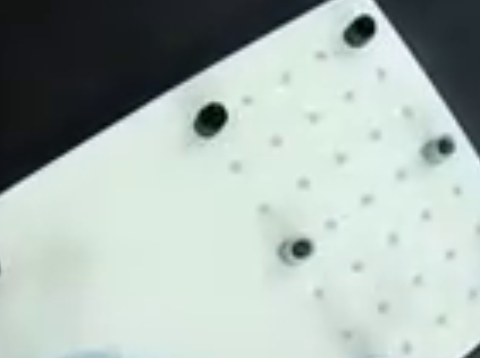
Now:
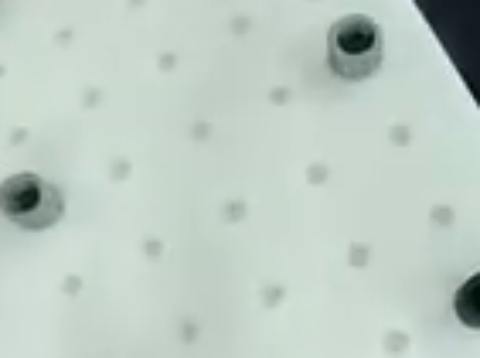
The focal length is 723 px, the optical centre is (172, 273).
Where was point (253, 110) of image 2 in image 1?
[390, 184]
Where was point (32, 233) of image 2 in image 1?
[292, 268]
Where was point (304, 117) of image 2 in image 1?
[414, 185]
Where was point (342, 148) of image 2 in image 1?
[434, 200]
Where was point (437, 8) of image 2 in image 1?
[457, 115]
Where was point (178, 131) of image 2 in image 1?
[356, 199]
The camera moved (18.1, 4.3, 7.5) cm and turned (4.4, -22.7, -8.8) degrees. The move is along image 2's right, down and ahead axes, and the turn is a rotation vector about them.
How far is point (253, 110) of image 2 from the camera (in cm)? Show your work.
Match in image 1: (390, 184)
Lens distortion: too large to triangulate
Depth ≈ 15.9 cm
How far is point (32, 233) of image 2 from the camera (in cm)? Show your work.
Match in image 1: (292, 268)
Lens distortion: small
Corrected for the turn = (292, 268) rotated by (-4.4, 22.7, 8.8) degrees = (620, 374)
Shift in x = 620 - 32 = 588 px
Pixels from centre = 620 - 172 = 448 px
Depth = (focal length × move right - pixels from centre × move ahead) / shift = (723 × 18.1 - 448 × 7.5) / 588 = (13086.3 - 3360) / 588 = 9726.3 / 588 = 16.5 cm
